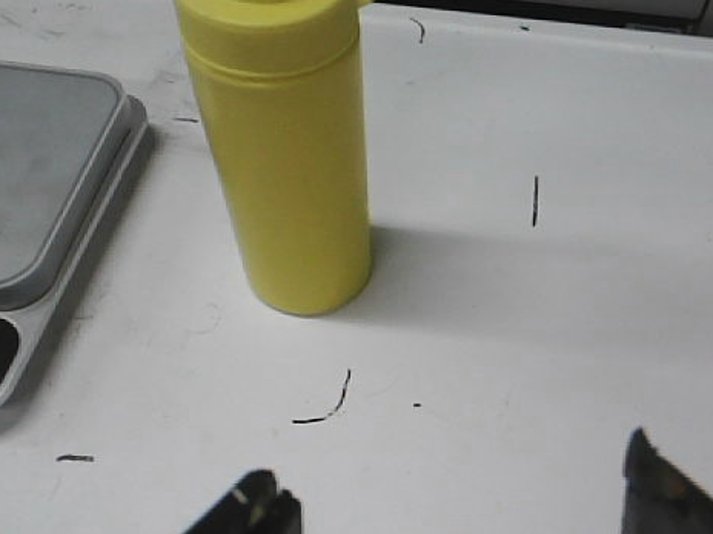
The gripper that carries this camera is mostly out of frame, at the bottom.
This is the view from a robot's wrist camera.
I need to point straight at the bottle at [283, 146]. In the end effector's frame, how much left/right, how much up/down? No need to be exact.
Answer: Left 6 cm; up 3 cm.
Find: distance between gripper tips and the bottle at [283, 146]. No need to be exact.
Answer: About 20 cm.
